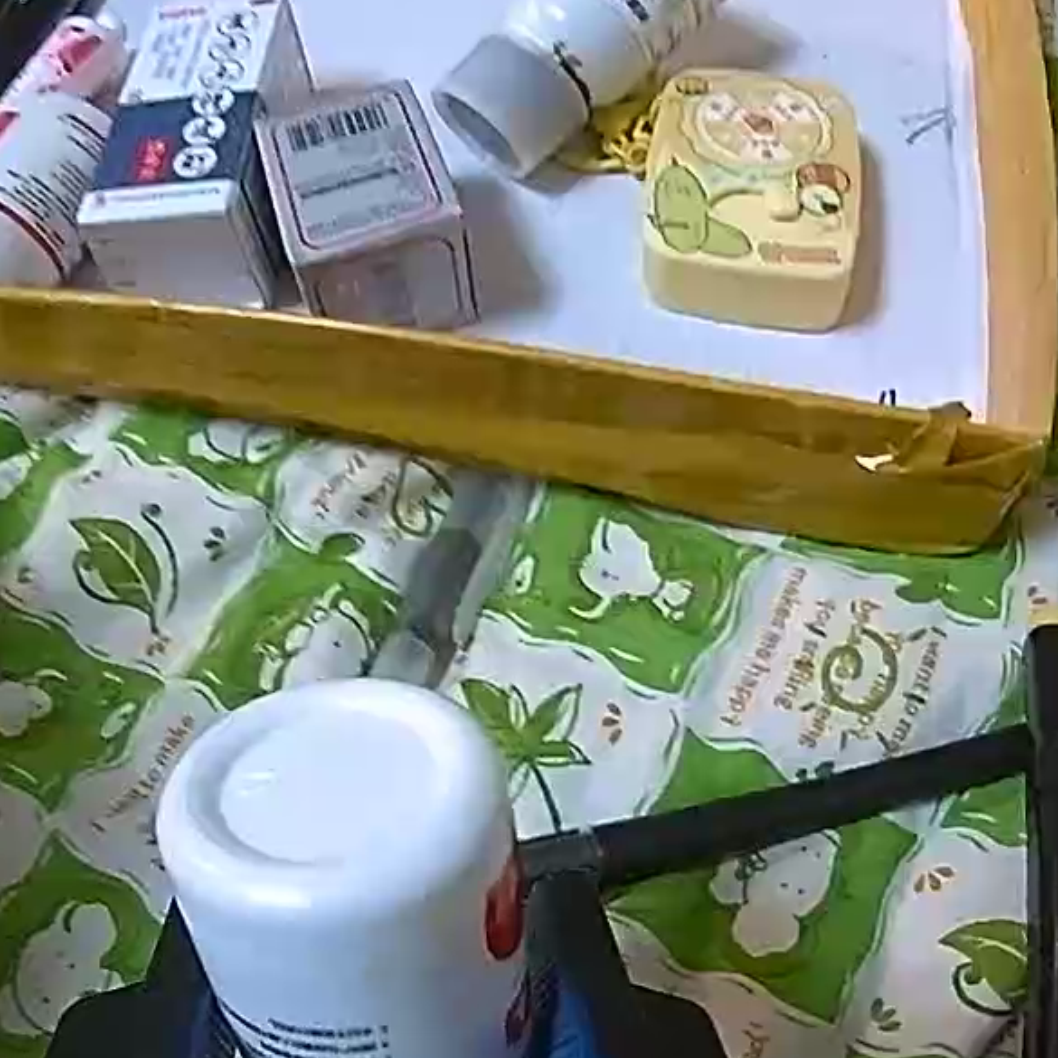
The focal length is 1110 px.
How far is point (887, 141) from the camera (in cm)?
22.4
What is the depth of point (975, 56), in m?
0.222
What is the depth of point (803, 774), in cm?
17.3
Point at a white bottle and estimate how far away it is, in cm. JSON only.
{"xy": [337, 829], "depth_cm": 8.4}
